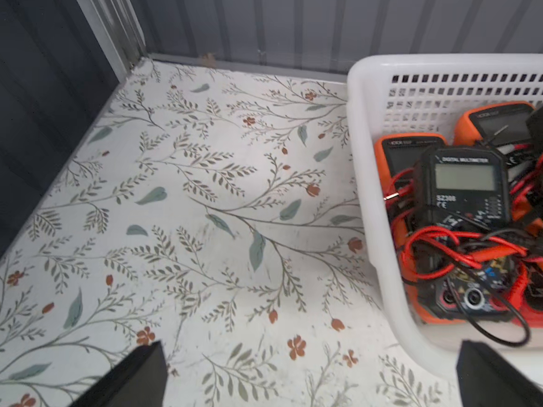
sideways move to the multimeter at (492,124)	Right 17.7 centimeters.
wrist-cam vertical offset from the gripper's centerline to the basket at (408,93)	Up 1.6 centimeters.
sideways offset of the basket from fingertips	Right 10.8 centimeters.
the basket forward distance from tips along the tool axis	27.4 centimeters.
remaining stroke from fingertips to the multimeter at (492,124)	22.7 centimeters.
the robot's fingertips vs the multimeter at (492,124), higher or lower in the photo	Lower.
